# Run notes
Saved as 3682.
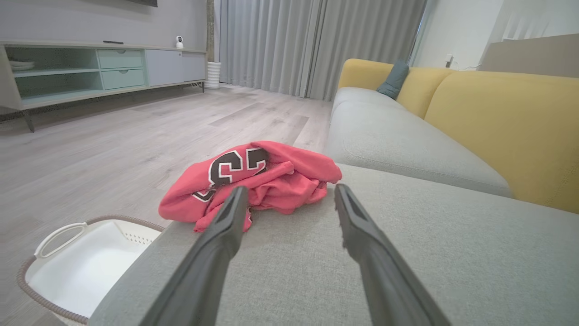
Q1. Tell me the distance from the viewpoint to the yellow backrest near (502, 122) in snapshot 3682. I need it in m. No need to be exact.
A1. Relative to the camera, the yellow backrest near (502, 122) in snapshot 3682 sits at a depth of 0.8 m.

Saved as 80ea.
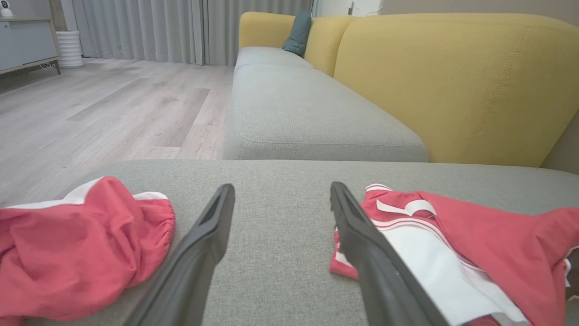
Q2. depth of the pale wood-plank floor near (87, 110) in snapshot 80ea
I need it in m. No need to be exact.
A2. Looking through the camera, the pale wood-plank floor near (87, 110) in snapshot 80ea is about 1.5 m away.

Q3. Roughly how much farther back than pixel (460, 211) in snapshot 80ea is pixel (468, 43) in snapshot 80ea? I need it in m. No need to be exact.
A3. Subtracting the depth of pixel (460, 211) in snapshot 80ea from that of pixel (468, 43) in snapshot 80ea gives 0.4 m.

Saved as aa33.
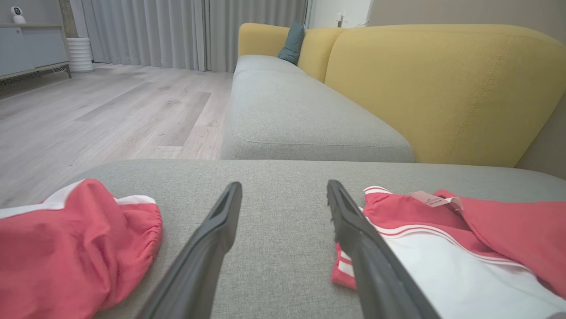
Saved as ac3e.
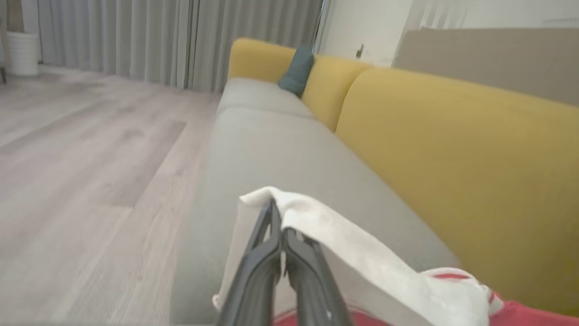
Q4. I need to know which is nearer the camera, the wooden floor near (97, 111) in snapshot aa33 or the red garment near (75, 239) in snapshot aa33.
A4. When the wooden floor near (97, 111) in snapshot aa33 and the red garment near (75, 239) in snapshot aa33 are compared by distance to the camera, the closer is the red garment.

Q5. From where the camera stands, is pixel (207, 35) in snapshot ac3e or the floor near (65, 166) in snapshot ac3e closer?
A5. When pixel (207, 35) in snapshot ac3e and the floor near (65, 166) in snapshot ac3e are compared by distance to the camera, the closer is the floor near (65, 166) in snapshot ac3e.

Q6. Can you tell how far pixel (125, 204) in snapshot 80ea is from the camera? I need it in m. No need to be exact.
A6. Looking through the camera, pixel (125, 204) in snapshot 80ea is about 0.2 m away.

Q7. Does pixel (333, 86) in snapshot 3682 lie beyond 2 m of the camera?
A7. yep

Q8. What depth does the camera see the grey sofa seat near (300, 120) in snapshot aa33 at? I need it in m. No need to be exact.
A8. The estimated depth of the grey sofa seat near (300, 120) in snapshot aa33 from the camera is 0.6 m.

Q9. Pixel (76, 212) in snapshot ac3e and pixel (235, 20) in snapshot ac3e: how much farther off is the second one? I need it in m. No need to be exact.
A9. The distance from the camera to pixel (235, 20) in snapshot ac3e exceeds that to pixel (76, 212) in snapshot ac3e by 2.3 m.

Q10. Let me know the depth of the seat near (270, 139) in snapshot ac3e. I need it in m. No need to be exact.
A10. The depth of the seat near (270, 139) in snapshot ac3e is 0.9 m.

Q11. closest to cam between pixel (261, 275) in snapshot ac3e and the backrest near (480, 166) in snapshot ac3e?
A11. The nearer to the camera, of pixel (261, 275) in snapshot ac3e and the backrest near (480, 166) in snapshot ac3e, is pixel (261, 275) in snapshot ac3e.

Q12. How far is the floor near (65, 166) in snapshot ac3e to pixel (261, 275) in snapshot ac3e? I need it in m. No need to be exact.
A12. As the crow flies, the floor near (65, 166) in snapshot ac3e to pixel (261, 275) in snapshot ac3e is 1.5 m.

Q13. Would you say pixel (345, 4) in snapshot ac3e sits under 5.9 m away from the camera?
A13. yep

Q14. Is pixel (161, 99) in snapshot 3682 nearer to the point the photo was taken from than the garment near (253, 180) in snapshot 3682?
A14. nope

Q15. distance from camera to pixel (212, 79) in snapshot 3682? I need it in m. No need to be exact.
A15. Pixel (212, 79) in snapshot 3682 sits 3.2 m from the camera.

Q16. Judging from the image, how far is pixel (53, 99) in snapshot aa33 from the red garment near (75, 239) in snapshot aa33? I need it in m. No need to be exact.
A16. Measured point to point, pixel (53, 99) in snapshot aa33 and the red garment near (75, 239) in snapshot aa33 are 2.2 m apart.

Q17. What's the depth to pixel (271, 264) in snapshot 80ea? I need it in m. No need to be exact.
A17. The depth at pixel (271, 264) in snapshot 80ea is 0.2 m.

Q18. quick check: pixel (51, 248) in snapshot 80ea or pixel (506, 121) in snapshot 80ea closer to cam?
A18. Measured from the camera, the closer of pixel (51, 248) in snapshot 80ea and pixel (506, 121) in snapshot 80ea is pixel (51, 248) in snapshot 80ea.

